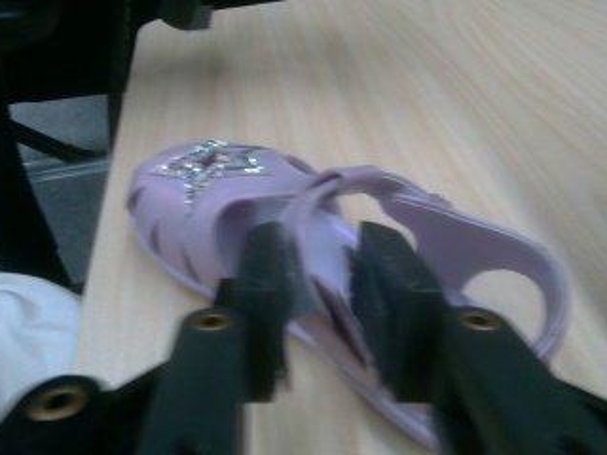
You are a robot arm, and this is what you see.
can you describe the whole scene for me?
a lilac sandal with a sparkly decoration on the toe rests on a light wood-look surface, and a black gripper is reaching in from the bottom of the view. on the left, past the edge of the surface, there are some dark objects, a grey floor and a bit of something whitish. the picture is a little blurry.

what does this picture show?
a light purple sandal lying on a pale wooden surface, with the dark jaws of a gripper right in front of it.

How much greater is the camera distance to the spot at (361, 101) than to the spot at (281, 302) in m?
Around 0.185 metres deeper.

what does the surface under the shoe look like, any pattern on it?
it's pale beige with a faint streaky wood grain.

